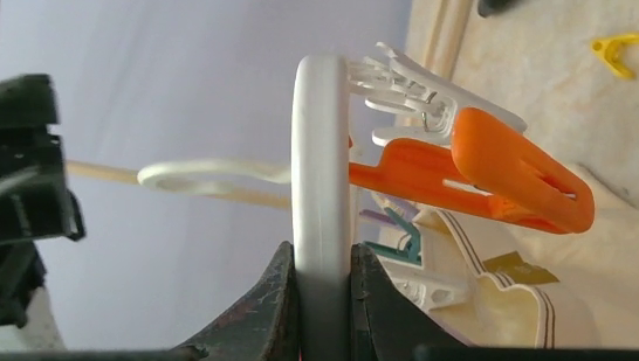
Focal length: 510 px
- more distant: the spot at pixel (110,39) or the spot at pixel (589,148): spot at pixel (110,39)
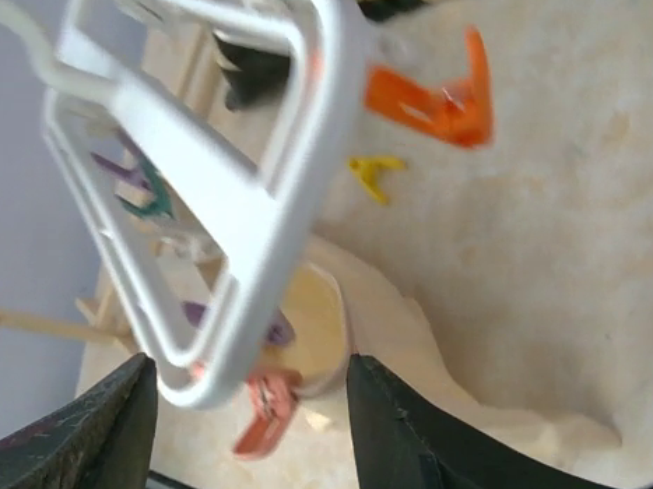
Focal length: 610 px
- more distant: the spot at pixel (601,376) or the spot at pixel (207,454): spot at pixel (207,454)
